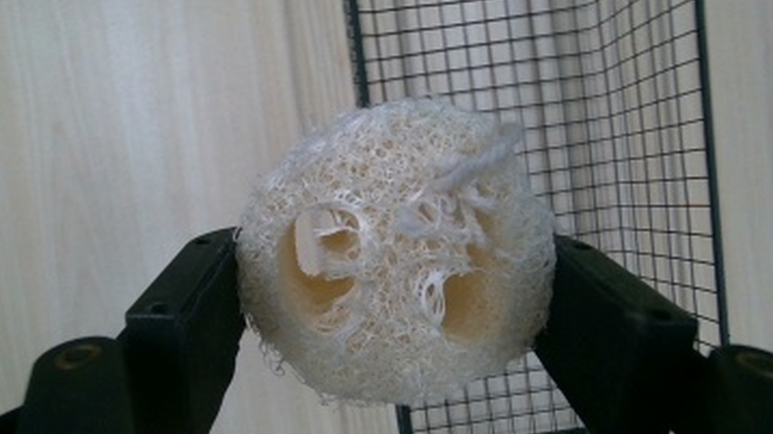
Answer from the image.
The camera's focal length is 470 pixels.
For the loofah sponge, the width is 5.5 cm.
